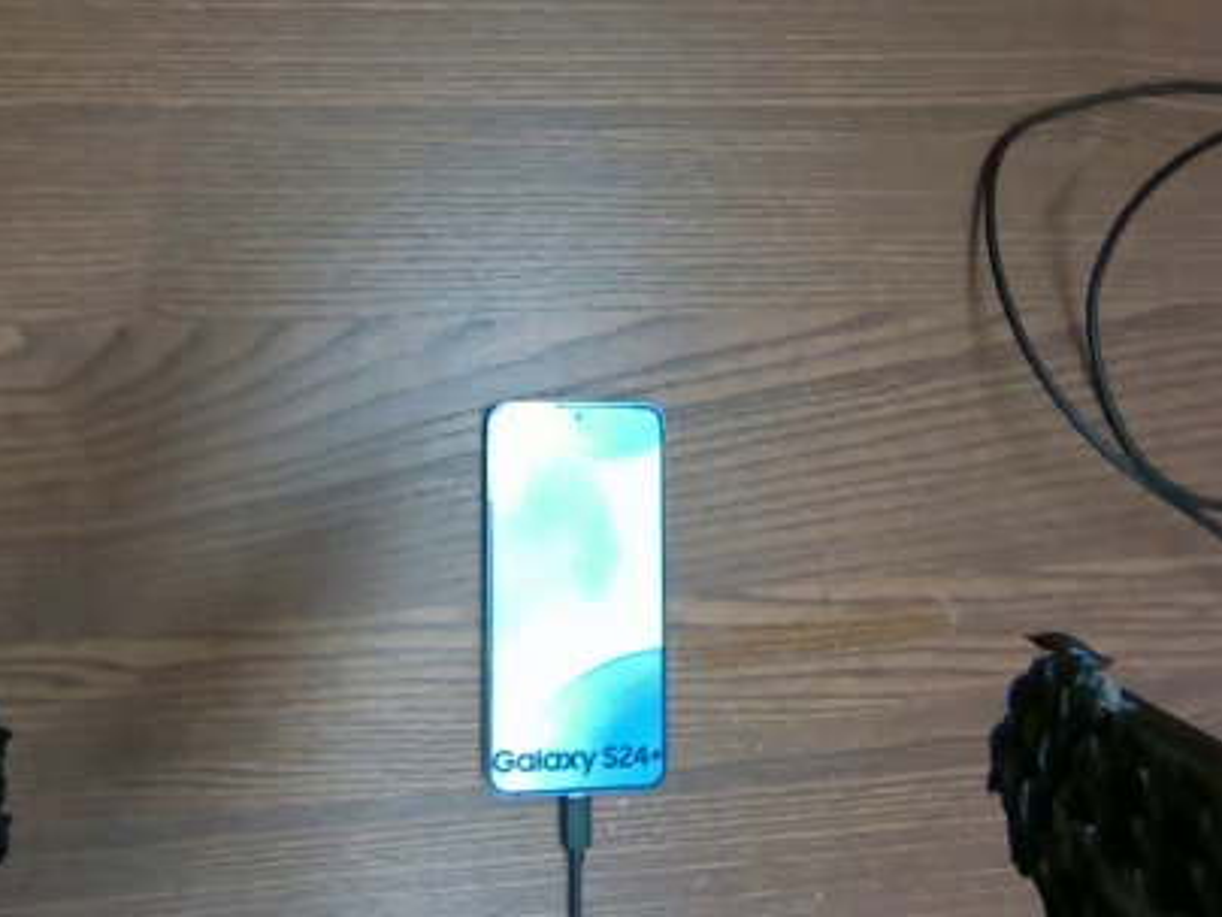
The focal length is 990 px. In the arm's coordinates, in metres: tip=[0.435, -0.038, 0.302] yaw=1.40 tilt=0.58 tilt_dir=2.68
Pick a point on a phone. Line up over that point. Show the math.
Phone: pixel (576, 476)
Going straight down, the gripper lands at: (330, 532)
Offset right in the image ≈ 0.099 m
Offset up in the image ≈ 0.023 m
Image right, in the arm's axes = (cos(yaw), sin(yaw)) = (cos(1.40), sin(1.40)) = (0.170, 0.985)
Image up, in the arm's axes = (-sin(yaw), cos(yaw)) = (-0.985, 0.170)
Move = offset right × image right + offset up × image up = 0.099 × (0.170, 0.985) + 0.023 × (-0.985, 0.170) = (-0.006, 0.101) m
Target = tip + move = (0.435, -0.038) + (-0.006, 0.101) = (0.429, 0.063) m
Length of the move = √((-0.006)² + 0.101²) = 0.101 m
Already lined up (within 0.02 m)? 0.101 ≥ 0.02, so no
